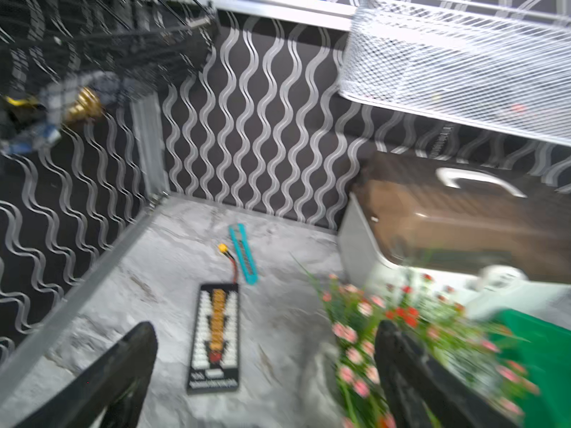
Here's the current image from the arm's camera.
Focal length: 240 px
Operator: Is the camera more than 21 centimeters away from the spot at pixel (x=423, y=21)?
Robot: yes
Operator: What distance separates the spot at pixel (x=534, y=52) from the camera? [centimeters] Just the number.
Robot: 28.7
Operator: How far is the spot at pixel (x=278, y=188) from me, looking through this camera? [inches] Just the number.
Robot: 23.1
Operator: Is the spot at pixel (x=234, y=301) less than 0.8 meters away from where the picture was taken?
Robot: yes
